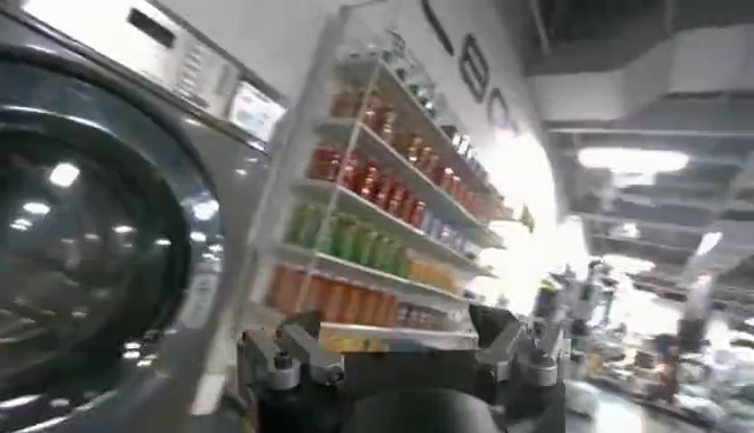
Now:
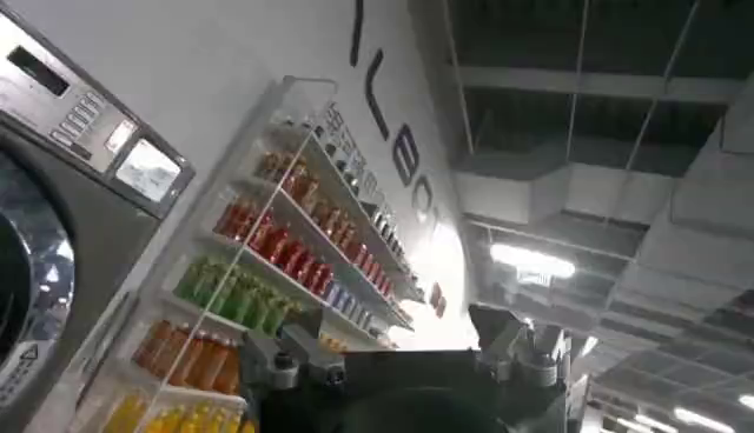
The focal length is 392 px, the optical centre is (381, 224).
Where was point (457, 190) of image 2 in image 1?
[534, 96]
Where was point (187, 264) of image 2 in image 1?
[291, 211]
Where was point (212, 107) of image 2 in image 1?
[280, 55]
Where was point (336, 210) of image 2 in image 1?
[415, 137]
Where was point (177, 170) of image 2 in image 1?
[278, 107]
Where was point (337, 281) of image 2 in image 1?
[428, 209]
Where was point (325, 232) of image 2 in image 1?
[410, 161]
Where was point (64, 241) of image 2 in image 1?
[205, 188]
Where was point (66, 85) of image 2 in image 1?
[175, 38]
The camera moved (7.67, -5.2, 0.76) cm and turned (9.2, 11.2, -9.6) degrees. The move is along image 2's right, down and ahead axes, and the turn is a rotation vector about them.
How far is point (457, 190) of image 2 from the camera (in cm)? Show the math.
In image 1: (534, 96)
Lens distortion: small
With the camera's turn undone = (534, 96) rotated by (-9.2, -11.2, 9.6) degrees = (460, 186)
Parallax in y = 186 − 190 = -4 px, too small to triangulate
Depth by eye ≈ 562.8 cm
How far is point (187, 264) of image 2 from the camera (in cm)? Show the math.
In image 1: (291, 211)
Lens distortion: small
With the camera's turn undone = (291, 211) rotated by (-9.2, -11.2, 9.6) degrees = (203, 253)
Parallax in x = 203 − 187 = 16 px
Pixels from centre = 203 − 381 = -178 px
Depth = (focal length × move right − pixels from centre × move ahead) ÷ parallax = (392 × 7.67 − (-178) × 0.76) ÷ 16 = (3006.64 − (-135.28)) ÷ 16 = 3141.92 ÷ 16 = 196.4 cm
